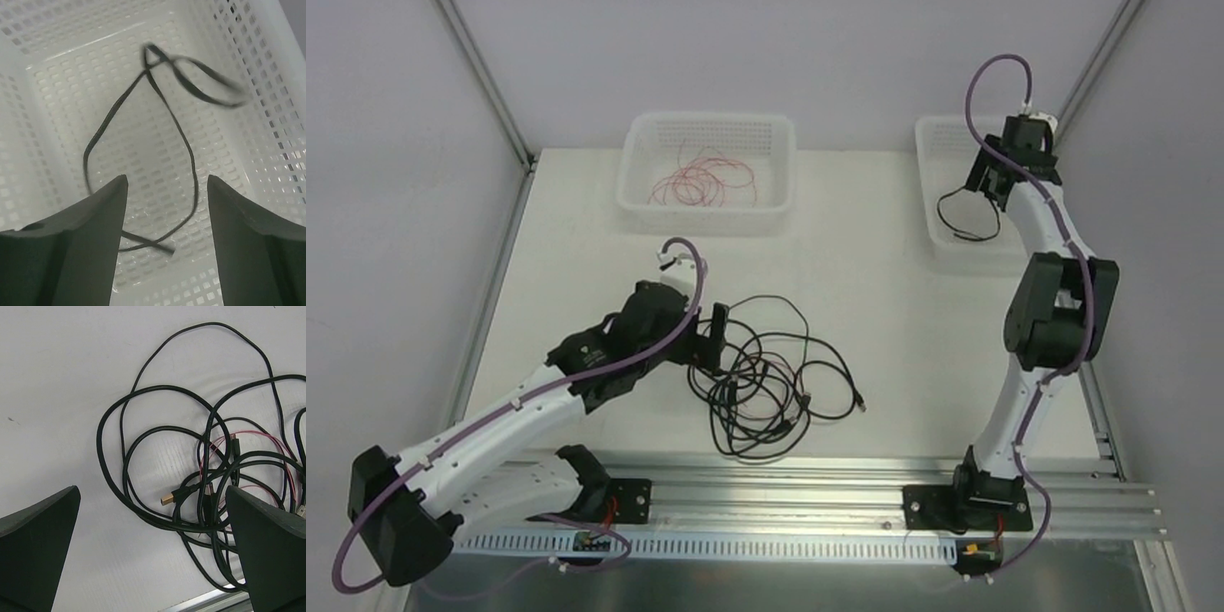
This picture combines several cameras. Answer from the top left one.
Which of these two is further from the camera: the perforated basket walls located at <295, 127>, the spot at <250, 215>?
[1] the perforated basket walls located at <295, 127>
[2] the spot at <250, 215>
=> [1] the perforated basket walls located at <295, 127>
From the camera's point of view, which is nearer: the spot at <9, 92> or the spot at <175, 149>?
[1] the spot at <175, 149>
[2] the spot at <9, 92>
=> [2] the spot at <9, 92>
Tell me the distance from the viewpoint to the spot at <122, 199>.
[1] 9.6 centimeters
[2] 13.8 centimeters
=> [2] 13.8 centimeters
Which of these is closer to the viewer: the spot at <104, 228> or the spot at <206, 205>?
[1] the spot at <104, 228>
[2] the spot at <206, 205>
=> [1] the spot at <104, 228>
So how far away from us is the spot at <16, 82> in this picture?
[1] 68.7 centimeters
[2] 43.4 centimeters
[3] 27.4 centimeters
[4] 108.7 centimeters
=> [3] 27.4 centimeters
